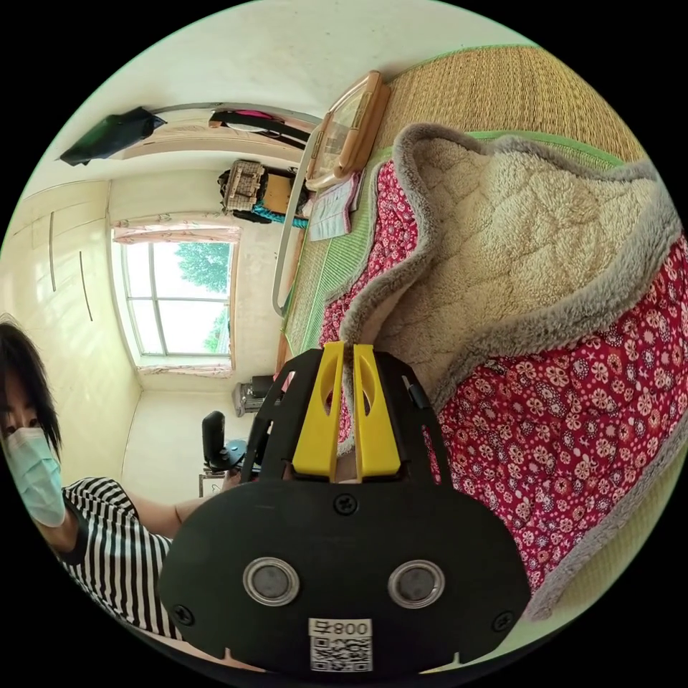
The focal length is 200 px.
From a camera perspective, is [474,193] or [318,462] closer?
[318,462]

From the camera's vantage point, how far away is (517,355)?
12.1 centimetres

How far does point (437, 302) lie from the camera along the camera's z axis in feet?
0.658

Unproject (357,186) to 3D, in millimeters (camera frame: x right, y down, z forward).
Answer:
(24, -385, 381)

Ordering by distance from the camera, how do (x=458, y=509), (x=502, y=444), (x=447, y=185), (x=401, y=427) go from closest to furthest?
(x=458, y=509) < (x=401, y=427) < (x=502, y=444) < (x=447, y=185)

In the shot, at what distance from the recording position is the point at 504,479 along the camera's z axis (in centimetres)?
11.8

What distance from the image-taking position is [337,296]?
0.368 meters

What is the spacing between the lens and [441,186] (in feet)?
0.599

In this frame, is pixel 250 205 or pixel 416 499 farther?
pixel 250 205

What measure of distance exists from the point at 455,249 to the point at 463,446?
19.8 centimetres

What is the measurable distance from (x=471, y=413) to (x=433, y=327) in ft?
0.316

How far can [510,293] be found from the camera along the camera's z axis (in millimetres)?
134

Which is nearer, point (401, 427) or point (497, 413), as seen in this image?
point (401, 427)

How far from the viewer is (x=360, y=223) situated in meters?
0.385

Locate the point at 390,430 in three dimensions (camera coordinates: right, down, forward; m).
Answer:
(0.016, 0.030, 0.071)

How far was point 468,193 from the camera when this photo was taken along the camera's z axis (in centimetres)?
15.4

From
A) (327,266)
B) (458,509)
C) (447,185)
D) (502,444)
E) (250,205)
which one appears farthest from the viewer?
(250,205)

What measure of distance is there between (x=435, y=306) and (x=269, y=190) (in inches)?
84.29

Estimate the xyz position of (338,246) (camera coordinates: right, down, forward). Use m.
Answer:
(-0.021, -0.266, 0.477)

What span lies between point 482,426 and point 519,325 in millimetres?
90

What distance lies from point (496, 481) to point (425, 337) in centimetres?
16.3

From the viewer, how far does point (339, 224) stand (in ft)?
1.462

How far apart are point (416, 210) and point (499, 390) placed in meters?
0.205
